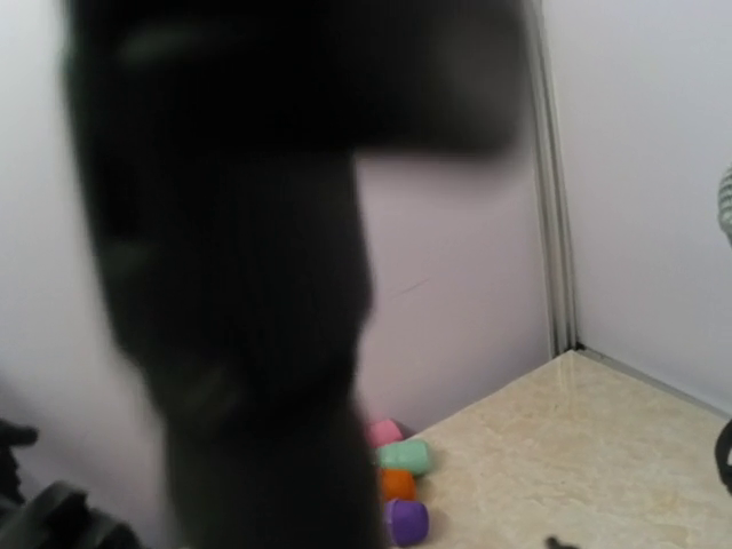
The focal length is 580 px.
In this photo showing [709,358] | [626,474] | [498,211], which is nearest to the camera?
[626,474]

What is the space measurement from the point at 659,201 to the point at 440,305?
31.4 centimetres

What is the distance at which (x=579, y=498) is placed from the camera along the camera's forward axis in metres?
0.58

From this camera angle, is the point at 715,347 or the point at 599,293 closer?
the point at 715,347

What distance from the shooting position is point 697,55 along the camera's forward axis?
0.55m

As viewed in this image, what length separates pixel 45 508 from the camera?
0.16 m

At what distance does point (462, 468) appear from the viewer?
66.9 centimetres

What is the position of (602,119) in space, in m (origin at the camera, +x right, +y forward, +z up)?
(0.311, 0.705, 0.200)

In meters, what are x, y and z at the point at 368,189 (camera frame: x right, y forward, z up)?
(0.010, 0.695, 0.103)

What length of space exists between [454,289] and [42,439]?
54.6 centimetres

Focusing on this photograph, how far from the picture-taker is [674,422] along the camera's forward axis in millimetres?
649

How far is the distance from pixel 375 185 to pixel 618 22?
355mm

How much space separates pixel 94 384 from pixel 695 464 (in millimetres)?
667

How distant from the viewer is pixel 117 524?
172mm

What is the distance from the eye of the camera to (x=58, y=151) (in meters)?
0.53

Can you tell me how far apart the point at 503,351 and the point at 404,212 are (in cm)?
28.8

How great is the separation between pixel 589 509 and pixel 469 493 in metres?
0.13

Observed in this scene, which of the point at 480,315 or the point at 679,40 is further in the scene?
the point at 480,315

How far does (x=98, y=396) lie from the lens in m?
0.60

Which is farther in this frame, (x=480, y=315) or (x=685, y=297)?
(x=480, y=315)

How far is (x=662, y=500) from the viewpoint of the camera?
1.786ft

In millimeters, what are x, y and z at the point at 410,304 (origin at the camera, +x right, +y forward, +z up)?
(65, 761, -39)

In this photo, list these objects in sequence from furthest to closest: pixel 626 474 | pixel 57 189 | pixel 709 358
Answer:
pixel 709 358, pixel 626 474, pixel 57 189
